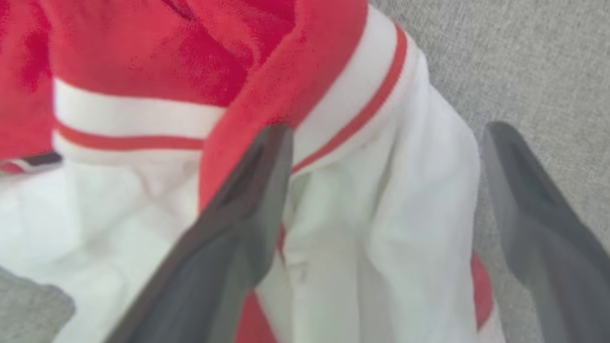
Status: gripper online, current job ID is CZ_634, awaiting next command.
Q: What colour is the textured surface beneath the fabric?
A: The surface is grey.
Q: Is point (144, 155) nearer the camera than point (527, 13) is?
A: Yep
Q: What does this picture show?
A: A gripper with dark grey fingers is positioned over a crumpled red and white piece of fabric lying on a grey textured surface.
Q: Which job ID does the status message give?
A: CZ_634
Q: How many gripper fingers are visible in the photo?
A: Two gripper fingers
